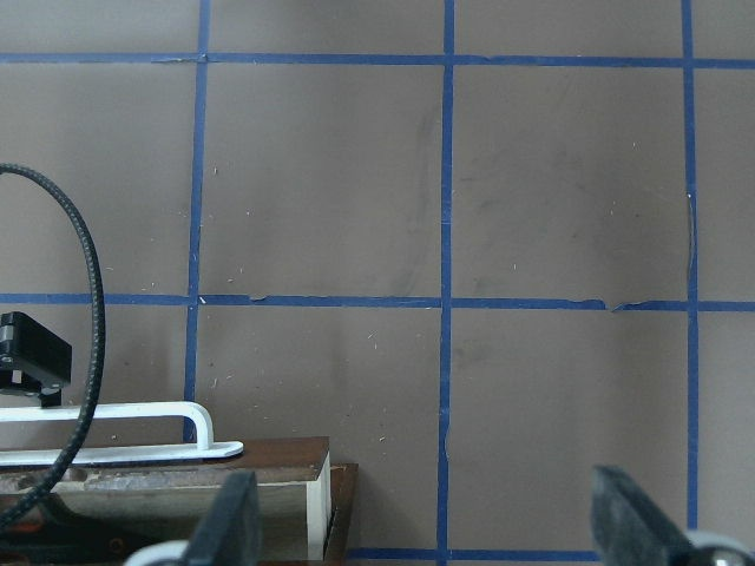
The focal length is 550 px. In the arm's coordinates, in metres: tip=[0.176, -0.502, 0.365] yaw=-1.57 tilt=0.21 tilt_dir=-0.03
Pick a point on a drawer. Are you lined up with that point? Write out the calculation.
Drawer: at (178, 497)
Going straight down, the gripper lands at: (394, 385)
Gap right in the picture ≈ -0.143 m
Gap up in the picture ≈ -0.056 m
Picture right, in the arm's axes = (cos(yaw), sin(yaw)) = (cos(-1.57), sin(-1.57)) = (0.001, -1.000)
Picture up, in the arm's axes = (-sin(yaw), cos(yaw)) = (1.000, 0.001)
Move = gap right × picture right + gap up × picture up = -0.143 × (0.001, -1.000) + (-0.056) × (1.000, 0.001) = (-0.056, 0.143) m
New position = tip + move = (0.176, -0.502) + (-0.056, 0.143) = (0.120, -0.359) m
Distance to move = √((-0.056)² + 0.143²) = 0.154 m
Lined up (within 0.02 m)? 0.154 ≥ 0.02, so no
